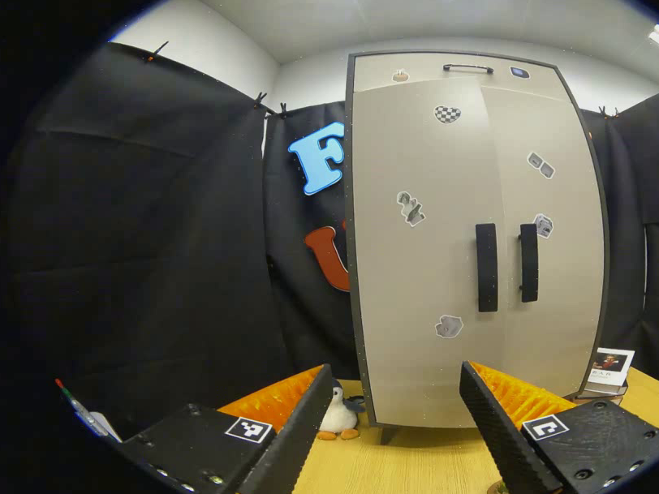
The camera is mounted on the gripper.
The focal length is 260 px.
In the real scene, the point at x=426, y=247 and the toy penguin at pixel x=338, y=417 are separated by 61.4 cm, point to point.
In the real scene, the cabinet at pixel x=473, y=234 and the point at x=433, y=114 are separated by 26.1 cm, point to point.
In the real scene, the point at x=379, y=270 and the point at x=416, y=251 are separated by 7.3 cm, point to point.
